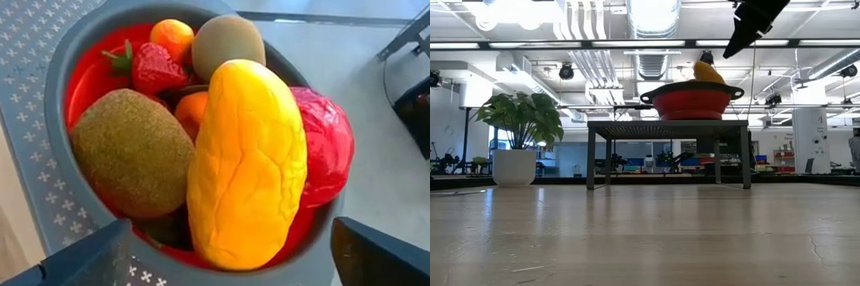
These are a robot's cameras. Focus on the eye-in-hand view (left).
Input: How far is the red apple at (326, 147) displaced sideways from the gripper fingers? Give it in centimetres. Format: JSON Positive means right.
Output: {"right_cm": 5.5}
Input: Teleop check — nudging the hand 30 cm forward, would it still be short of the strawberry at (152, 68)? Format: JSON
Output: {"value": false}
Input: How much should the hand move in the plane normal to the approach direction to point right at the strawberry at (152, 68)? Give it in centimetres. Format: JSON Use signs: + is right and down.
Output: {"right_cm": -4.5, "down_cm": -4.2}
Input: For alignment with the colander at (297, 268), is a left correction of the hand required? Format: JSON
Output: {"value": false}
